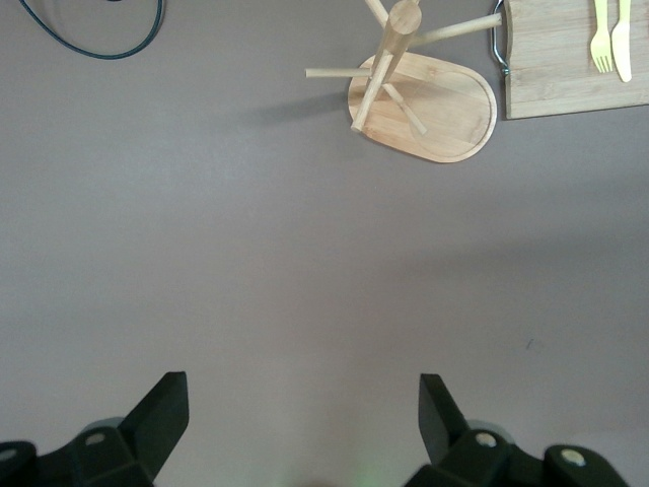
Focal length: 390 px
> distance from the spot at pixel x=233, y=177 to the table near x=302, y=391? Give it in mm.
371
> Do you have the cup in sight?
no
